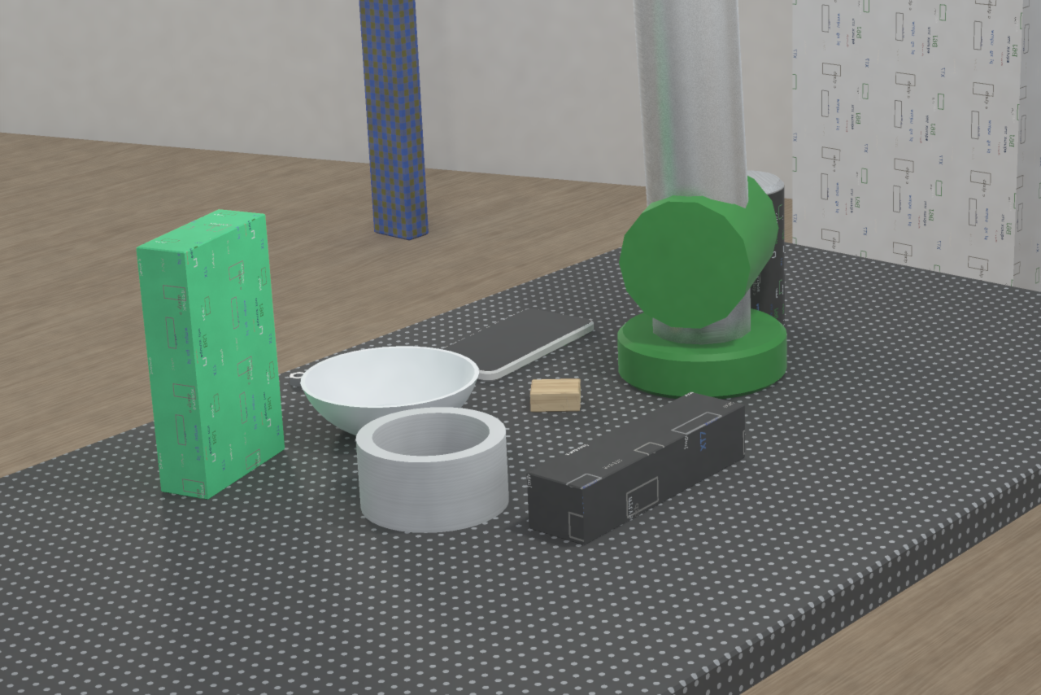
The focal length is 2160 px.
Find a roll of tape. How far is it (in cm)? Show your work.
Location: (433, 479)
Endpoints: (359, 474), (506, 465)
Span in the image = sqrt((506 - 359)**2 + (474 - 465)**2) = 147 px
True span ~ 9.4 cm
Distance from the camera = focal length * true span / span in the image = 2160 * 9.4 / 147 = 138.1 cm
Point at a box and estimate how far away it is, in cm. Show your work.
Location: (211, 351)
Endpoints: (199, 218), (222, 489)
Span in the image = sqrt((222 - 199)**2 + (489 - 218)**2) = 272 px
True span ~ 18.1 cm
Distance from the camera = focal length * true span / span in the image = 2160 * 18.1 / 272 = 143.7 cm
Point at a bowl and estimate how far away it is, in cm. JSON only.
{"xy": [387, 383], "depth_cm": 158.1}
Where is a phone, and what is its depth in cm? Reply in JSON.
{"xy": [520, 341], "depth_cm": 167.9}
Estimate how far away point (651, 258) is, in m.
1.55
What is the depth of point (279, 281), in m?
4.54
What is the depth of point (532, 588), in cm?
127.9
